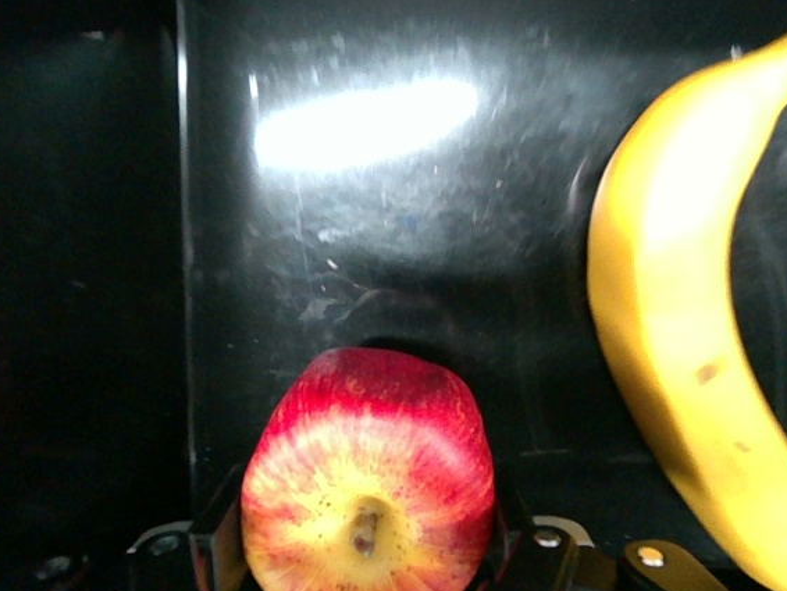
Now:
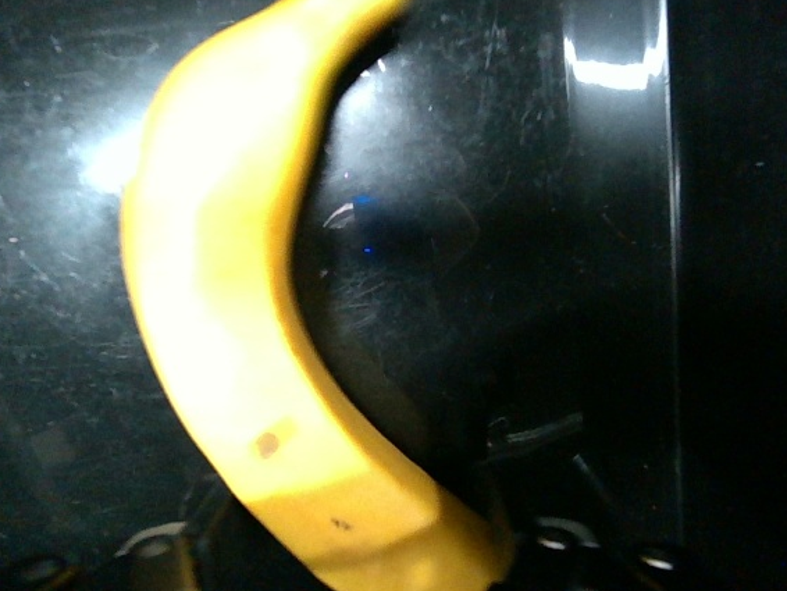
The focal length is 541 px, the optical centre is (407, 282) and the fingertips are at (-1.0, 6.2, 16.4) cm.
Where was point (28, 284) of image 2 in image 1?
[498, 220]
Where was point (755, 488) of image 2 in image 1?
out of view
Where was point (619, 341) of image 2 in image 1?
out of view
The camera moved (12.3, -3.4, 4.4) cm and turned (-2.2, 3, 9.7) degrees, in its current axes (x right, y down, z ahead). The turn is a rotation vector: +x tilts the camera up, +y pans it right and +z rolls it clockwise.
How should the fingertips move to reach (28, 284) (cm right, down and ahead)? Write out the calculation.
Match in image 1: (498, 220)
Lens distortion: small
Corrected for the turn = (498, 220) rotated by (2.2, -3, -9.7) degrees = (456, 187)
Parallax in x = 456 - 28 = 428 px
Pixels from centre = 456 - 407 = 49 px
Depth = (focal length · move right - pixels from centre · move ahead) / parallax = (541 · 12.3 - 49 · 4.4) / 428 = (6654.3 - 215.6) / 428 = 6438.7 / 428 = 15.0 cm
Right of the camera = (x - centre x) · depth / focal length = (28 - 407) · 15.0 / 541 = -10.5 cm
Down from the camera = (y - centre y) · depth / focal length = (284 - 282) · 15.0 / 541 = 0.1 cm
From the fingertips = (right, down, depth) - fingertips = (-10.5, 0.1, 15.0) - (-1.0, 6.2, 16.4) = (-9.5, -6.1, -1.4) cm
Between the fingers? no
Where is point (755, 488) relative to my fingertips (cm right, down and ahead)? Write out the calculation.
Match in image 1: out of view, so can't triangulate
Estimated depth ≈ 14.6 cm
Right of the camera = (x - centre x) · depth / focal length = (755 - 407) · 14.6 / 541 = 9.4 cm
Down from the camera = (y - centre y) · depth / focal length = (488 - 282) · 14.6 / 541 = 5.6 cm
From the fingertips = (right, down, depth) - fingertips = (9.4, 5.6, 14.6) - (-1.0, 6.2, 16.4) = (10.4, -0.6, -1.8) cm
Between the fingers? no
